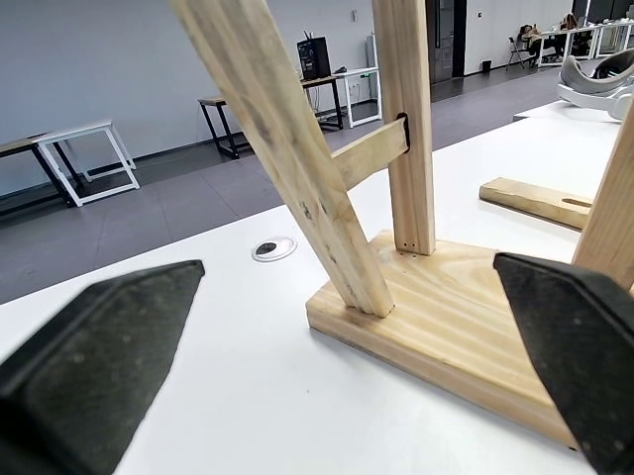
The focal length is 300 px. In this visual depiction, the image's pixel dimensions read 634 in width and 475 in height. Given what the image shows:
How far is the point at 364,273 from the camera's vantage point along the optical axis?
203mm

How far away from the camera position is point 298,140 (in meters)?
0.151

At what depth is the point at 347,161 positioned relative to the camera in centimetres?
18.8

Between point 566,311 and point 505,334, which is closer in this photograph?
point 566,311

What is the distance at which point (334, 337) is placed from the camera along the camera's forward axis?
0.253 metres

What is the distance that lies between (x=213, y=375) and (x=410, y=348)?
0.507ft

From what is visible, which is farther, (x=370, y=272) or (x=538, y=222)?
(x=538, y=222)

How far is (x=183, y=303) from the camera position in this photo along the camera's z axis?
0.083 metres

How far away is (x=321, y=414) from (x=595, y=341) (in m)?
0.179

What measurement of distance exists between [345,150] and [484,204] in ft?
1.029

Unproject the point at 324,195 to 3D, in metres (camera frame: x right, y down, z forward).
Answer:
(-0.003, -0.033, 0.168)

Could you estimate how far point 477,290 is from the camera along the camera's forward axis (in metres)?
0.241

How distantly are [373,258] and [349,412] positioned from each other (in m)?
0.104

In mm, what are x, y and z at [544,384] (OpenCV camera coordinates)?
(53, 33, 74)

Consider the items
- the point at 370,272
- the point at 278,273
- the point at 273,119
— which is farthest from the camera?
the point at 278,273

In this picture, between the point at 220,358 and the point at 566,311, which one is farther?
the point at 220,358

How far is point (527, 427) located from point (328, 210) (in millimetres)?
172

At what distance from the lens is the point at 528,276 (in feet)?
0.255

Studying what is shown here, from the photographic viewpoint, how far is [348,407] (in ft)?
0.664

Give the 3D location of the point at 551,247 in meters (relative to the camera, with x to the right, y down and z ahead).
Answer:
(0.236, -0.006, 0.320)

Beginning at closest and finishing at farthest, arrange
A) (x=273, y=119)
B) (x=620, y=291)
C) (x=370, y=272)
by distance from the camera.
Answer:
(x=620, y=291) < (x=273, y=119) < (x=370, y=272)

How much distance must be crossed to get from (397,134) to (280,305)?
0.189 metres

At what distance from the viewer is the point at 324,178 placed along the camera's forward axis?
0.164 m
